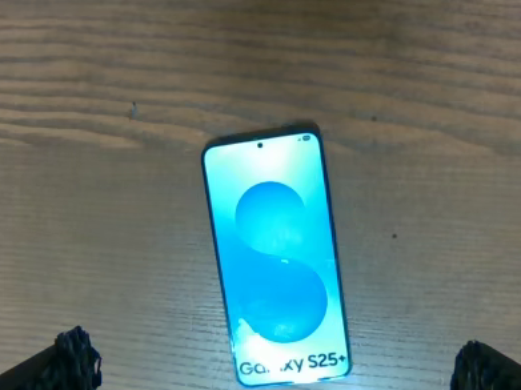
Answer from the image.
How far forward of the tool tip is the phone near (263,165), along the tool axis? The phone near (263,165) is 0.179 m ahead.
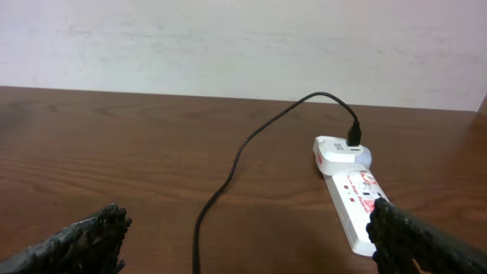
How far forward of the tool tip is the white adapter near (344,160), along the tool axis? The white adapter near (344,160) is 0.217 m ahead.
